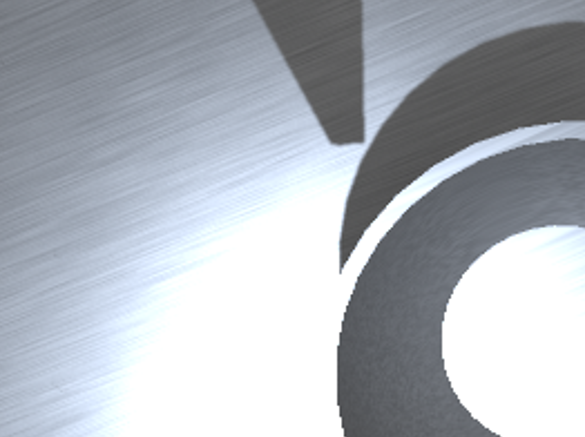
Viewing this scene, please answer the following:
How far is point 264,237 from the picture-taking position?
218 mm

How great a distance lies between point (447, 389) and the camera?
8.39 inches

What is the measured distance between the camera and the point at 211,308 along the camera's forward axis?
8.75 inches

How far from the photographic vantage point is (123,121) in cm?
21.8

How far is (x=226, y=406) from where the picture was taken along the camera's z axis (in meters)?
0.225

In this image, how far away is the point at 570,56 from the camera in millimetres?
204

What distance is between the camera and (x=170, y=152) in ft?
0.715
